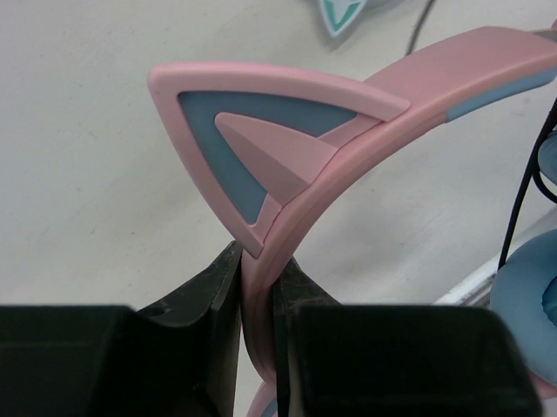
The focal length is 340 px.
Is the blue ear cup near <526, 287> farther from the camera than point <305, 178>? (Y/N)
Y
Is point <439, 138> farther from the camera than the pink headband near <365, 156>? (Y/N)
Y
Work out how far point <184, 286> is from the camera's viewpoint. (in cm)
Around 9.6 cm.
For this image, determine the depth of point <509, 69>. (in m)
Somewhere near 0.072 m.
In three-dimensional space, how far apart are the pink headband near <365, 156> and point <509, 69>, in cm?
Estimated: 3.5 cm.
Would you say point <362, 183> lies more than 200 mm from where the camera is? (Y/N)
Y
